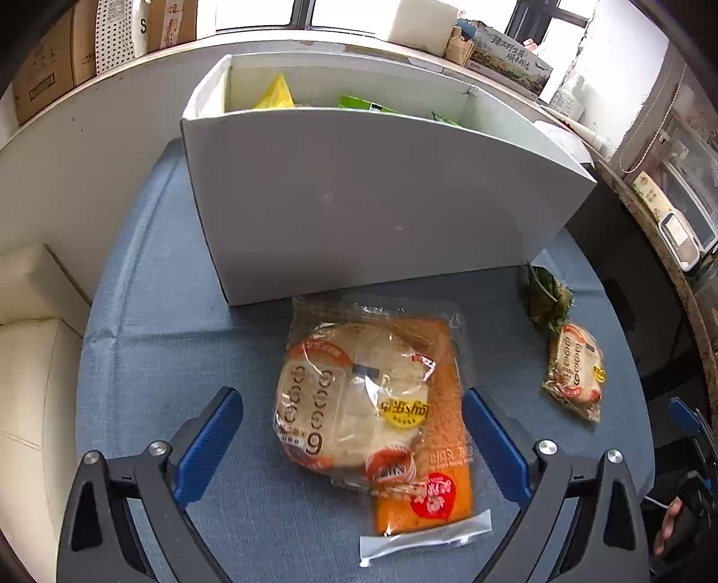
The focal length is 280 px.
### Estimate the distance between the camera and the point at [452, 437].
0.132 m

### please estimate depth for the point at [373, 244]
0.150 m

### what depth is the point at [501, 392] at
0.167 m

### What's the straight distance from the point at [501, 392] over to the point at [458, 423]?
0.054 m

### Is distance camera to the point at [458, 423] smaller than 0.07 m? True or false?
false

